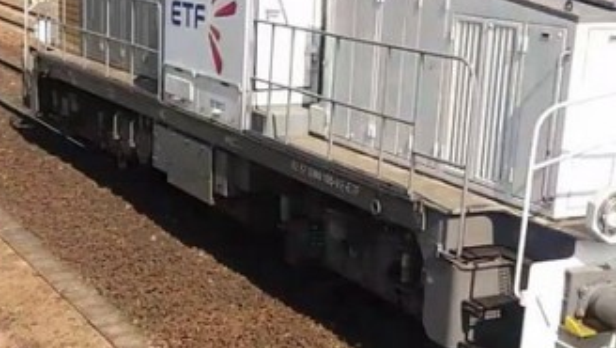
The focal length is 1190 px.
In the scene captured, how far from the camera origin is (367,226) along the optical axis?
8.11 m

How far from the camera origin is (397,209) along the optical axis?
7177 millimetres

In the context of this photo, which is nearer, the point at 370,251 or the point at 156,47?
the point at 370,251

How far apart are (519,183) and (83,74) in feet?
23.1

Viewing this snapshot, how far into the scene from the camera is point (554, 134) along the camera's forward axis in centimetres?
674

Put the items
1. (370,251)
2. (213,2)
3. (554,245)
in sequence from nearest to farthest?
(554,245), (370,251), (213,2)

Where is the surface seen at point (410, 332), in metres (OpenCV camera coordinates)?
(0.73, 1.12, 8.55)

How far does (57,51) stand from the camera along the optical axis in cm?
1470

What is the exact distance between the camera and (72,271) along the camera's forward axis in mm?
10234

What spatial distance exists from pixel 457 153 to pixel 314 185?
110 centimetres

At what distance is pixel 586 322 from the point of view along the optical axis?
6.28 metres

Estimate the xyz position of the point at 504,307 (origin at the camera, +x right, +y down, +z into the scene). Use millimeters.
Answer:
(1074, 729, 6529)

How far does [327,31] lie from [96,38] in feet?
16.7

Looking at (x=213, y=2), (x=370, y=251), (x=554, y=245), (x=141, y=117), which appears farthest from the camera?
(x=141, y=117)

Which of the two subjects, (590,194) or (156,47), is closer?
(590,194)

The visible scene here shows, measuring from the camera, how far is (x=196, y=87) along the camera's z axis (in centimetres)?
1029

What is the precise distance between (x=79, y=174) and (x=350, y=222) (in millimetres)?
6259

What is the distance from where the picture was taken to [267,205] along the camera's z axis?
10.1m

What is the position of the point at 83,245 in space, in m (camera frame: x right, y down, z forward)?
(-2.00, 0.63, 11.03)

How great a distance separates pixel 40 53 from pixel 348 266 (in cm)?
744

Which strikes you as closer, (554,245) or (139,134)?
(554,245)

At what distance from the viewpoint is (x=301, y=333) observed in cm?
857

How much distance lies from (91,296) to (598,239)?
183 inches
